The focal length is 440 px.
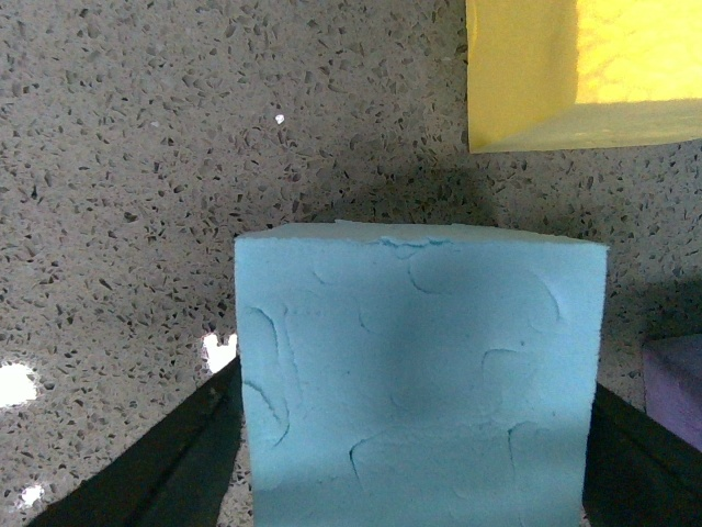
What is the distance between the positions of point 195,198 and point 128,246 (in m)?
0.024

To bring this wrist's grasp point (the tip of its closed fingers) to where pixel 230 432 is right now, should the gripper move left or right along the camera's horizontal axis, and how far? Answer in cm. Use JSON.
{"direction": "left", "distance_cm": 3.2}

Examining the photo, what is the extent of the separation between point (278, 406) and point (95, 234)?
8.7cm

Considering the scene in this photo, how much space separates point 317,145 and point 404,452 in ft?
0.270

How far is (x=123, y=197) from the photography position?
122 millimetres

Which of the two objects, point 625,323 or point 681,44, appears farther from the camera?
point 625,323

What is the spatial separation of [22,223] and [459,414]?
5.04 inches

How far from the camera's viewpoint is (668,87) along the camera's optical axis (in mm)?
61

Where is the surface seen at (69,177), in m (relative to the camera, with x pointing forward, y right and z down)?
(0.121, -0.079, -0.026)

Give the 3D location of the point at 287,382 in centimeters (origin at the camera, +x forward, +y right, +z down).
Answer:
(7.0, -1.0, 1.8)

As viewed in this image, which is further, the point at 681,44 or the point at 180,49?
the point at 180,49

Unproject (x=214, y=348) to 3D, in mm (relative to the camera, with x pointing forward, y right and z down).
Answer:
(129, -40, 23)

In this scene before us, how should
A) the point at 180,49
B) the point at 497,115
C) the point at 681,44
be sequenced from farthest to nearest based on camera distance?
the point at 180,49
the point at 497,115
the point at 681,44

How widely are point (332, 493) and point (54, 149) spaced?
0.381 ft

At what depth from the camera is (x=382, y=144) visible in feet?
0.394

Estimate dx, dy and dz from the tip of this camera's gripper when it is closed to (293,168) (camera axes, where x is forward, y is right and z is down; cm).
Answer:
(2.1, -2.4, -5.0)

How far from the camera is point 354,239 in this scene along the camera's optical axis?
2.66 inches

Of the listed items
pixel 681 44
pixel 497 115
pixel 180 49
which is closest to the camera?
pixel 681 44

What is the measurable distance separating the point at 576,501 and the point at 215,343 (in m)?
0.097

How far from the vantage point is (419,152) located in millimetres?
120

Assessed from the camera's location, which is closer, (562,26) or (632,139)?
(562,26)

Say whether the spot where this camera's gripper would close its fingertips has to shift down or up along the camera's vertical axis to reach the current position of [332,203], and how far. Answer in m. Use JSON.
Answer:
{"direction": "up", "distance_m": 0.041}

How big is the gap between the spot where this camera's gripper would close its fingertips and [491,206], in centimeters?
5.6

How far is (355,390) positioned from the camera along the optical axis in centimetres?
7.1

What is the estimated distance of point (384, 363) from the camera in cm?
7.0

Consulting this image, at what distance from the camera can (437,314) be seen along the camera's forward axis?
0.224 ft

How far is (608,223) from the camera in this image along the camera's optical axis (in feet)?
0.404
